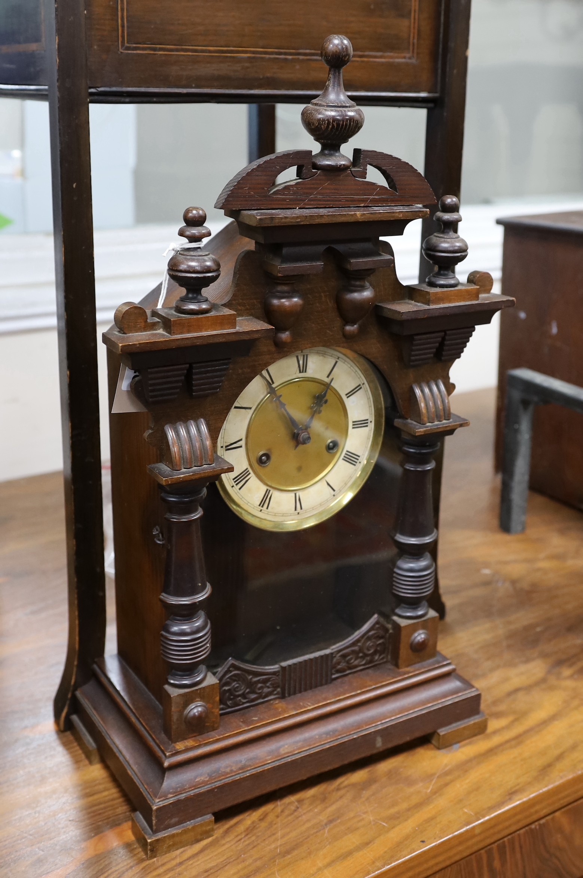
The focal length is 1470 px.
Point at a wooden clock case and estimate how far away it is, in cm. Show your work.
Location: (166, 553)
Endpoints: (203, 836), (350, 49)
Size in the image = sqrt((350 - 203)^2 + (836 - 49)^2) = 801 px
Physical size: about 55.9 cm
Depth = focal length * physical size / size in the image = 1470 * 55.9 / 801 = 102.6 cm
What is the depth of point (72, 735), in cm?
112.8
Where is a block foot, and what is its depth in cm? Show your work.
Location: (170, 835)
Endpoints: (135, 839), (213, 830)
Size in the image = sqrt((213 - 135)^2 + (839 - 830)^2) = 79 px
Physical size: about 5.4 cm
Depth = focal length * physical size / size in the image = 1470 * 5.4 / 79 = 100.5 cm
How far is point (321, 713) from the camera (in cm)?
106.9
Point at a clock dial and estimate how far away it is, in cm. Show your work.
Location: (302, 439)
Endpoints: (247, 520), (356, 355)
Size in the image = sqrt((356 - 247)^2 + (520 - 355)^2) = 198 px
Physical size: about 14.0 cm
Depth = focal length * physical size / size in the image = 1470 * 14.0 / 198 = 103.9 cm
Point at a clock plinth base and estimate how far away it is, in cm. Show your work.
Location: (262, 734)
Endpoints: (104, 758), (479, 702)
Size in the image = sqrt((479 - 104)^2 + (758 - 702)^2) = 379 px
Physical size: about 27.4 cm
Depth = focal length * physical size / size in the image = 1470 * 27.4 / 379 = 106.3 cm
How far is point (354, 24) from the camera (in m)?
1.095
